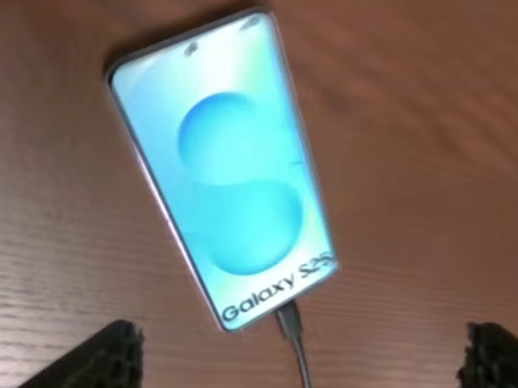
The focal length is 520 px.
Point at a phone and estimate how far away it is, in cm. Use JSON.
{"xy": [204, 94], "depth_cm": 21.0}
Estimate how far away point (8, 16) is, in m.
0.173
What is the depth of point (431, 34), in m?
0.269
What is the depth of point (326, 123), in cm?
25.4
